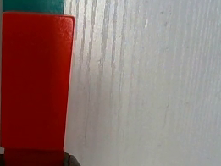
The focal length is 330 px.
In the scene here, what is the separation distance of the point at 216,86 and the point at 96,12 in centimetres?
8.1

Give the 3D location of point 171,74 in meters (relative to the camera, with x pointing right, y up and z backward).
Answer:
(0.033, 0.004, -0.195)

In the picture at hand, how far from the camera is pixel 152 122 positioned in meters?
0.199

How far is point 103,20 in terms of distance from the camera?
180 mm

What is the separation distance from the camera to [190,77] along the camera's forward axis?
0.198 meters

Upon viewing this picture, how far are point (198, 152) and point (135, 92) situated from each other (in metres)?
0.057

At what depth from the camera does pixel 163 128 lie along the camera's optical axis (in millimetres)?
201

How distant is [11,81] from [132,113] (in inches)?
3.66

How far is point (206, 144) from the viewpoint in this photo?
210 mm

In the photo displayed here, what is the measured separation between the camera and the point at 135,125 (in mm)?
197

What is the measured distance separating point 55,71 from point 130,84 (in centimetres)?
7.8

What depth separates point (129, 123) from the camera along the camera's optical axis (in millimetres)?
196

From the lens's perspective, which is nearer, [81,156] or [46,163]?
[46,163]

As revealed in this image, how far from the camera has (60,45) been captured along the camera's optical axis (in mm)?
118

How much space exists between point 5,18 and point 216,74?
130 millimetres

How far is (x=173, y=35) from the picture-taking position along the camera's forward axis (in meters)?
0.190

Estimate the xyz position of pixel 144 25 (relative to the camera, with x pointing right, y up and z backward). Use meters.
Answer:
(0.017, 0.030, -0.186)

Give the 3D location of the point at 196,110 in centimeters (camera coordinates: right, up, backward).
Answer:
(4.9, -1.7, -20.3)

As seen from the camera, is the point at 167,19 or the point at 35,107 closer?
the point at 35,107

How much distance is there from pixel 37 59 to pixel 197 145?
0.128 metres

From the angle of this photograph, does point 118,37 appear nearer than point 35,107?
No
